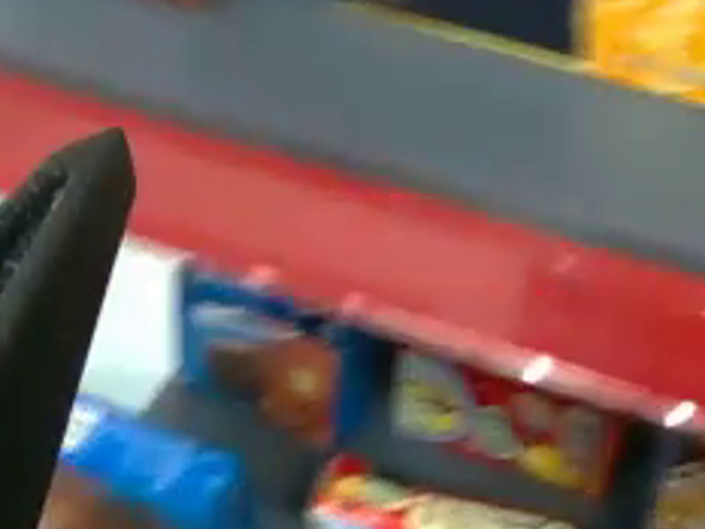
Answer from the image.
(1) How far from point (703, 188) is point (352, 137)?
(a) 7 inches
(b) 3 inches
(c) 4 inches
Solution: (c)
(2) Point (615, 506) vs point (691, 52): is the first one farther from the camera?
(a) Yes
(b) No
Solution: (a)
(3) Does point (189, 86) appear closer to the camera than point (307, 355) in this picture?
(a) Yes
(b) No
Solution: (a)
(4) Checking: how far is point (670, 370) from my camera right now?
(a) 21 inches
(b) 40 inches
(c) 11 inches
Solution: (c)
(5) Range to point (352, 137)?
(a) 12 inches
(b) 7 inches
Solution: (a)
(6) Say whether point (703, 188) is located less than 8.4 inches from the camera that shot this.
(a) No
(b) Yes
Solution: (a)
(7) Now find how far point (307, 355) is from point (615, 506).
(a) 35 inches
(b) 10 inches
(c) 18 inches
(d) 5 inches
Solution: (b)
